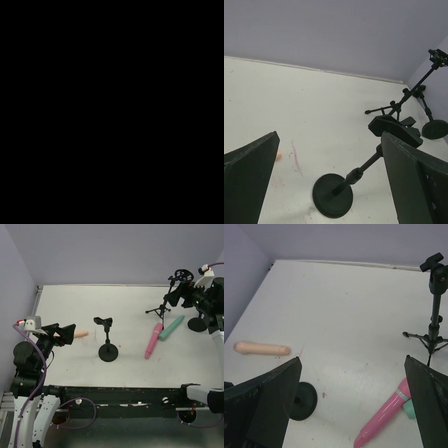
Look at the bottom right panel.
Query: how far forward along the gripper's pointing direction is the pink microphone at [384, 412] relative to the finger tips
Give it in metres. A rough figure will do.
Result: 0.06
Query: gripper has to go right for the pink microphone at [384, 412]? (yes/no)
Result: yes
